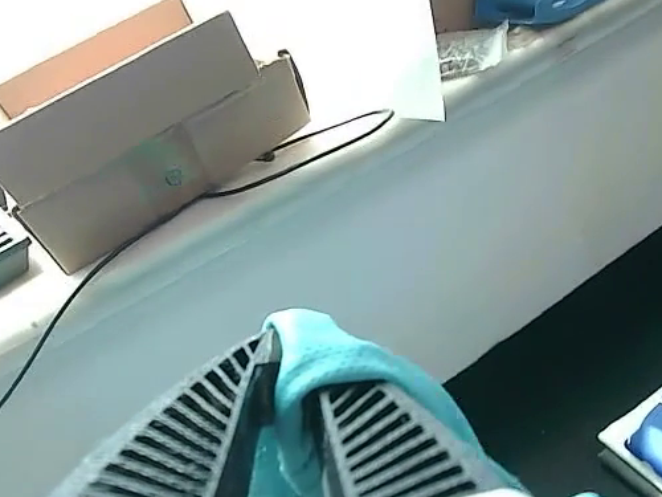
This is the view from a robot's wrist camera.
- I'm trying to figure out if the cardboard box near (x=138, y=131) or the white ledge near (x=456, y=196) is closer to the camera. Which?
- The cardboard box.
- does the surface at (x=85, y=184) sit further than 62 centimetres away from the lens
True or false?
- False.
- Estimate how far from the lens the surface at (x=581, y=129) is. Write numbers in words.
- Forty-six centimetres.
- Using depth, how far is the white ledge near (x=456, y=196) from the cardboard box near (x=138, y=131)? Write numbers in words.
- Twenty-two centimetres.
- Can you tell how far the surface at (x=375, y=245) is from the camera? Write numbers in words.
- Forty-one centimetres.
